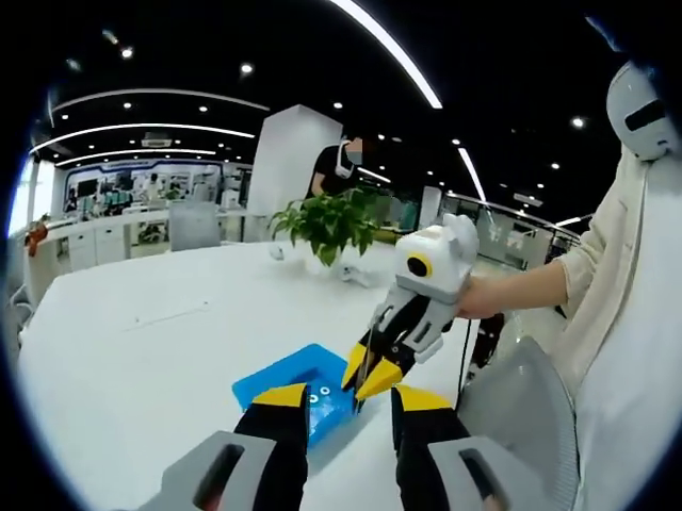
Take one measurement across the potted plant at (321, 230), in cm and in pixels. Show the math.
True span: about 30.4 cm
Edge pixels: (290, 237), (373, 221)
Span in the image = sqrt((373 - 290)^2 + (237 - 221)^2) = 85 px
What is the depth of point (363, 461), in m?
0.213
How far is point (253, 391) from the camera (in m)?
0.258
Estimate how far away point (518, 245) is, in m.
4.271
